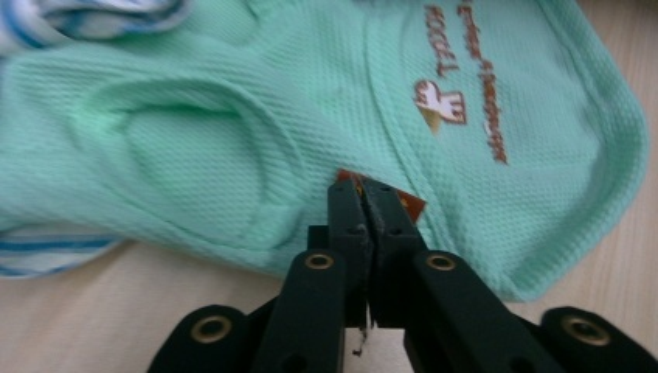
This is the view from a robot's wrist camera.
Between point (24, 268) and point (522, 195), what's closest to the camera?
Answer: point (24, 268)
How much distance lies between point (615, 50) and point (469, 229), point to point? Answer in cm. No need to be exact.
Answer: 15 centimeters
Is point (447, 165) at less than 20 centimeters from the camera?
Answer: yes
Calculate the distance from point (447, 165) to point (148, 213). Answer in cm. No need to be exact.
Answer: 9 centimeters
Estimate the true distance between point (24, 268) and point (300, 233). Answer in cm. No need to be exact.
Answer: 8 centimeters
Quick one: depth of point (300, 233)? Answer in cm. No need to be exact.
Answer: 9 centimeters
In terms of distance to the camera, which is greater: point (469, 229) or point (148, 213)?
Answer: point (469, 229)
